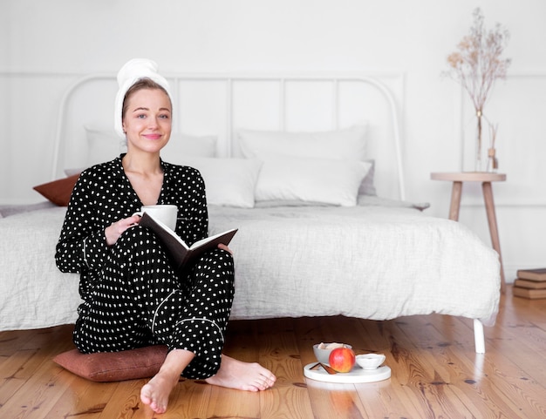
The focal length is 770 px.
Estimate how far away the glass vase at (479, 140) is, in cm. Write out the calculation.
Edges: (479, 109), (478, 171)
Real size ≈ 32.5 cm
Size in pixels = √((479 - 478)² + (171 - 109)²) = 62 px
Depth = focal length × real size / size in pixels = 770 × 32.5 / 62 = 403.6 cm
